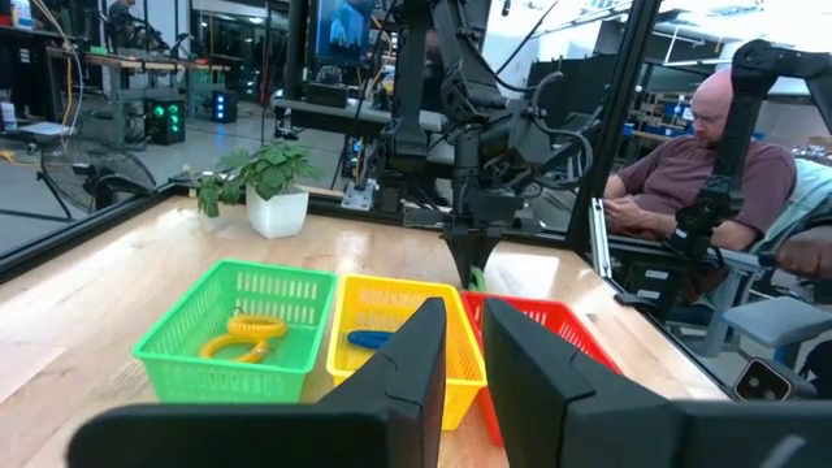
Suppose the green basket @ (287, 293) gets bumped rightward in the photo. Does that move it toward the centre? yes
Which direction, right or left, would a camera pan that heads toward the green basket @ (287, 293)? left
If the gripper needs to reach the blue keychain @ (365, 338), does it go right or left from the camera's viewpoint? left
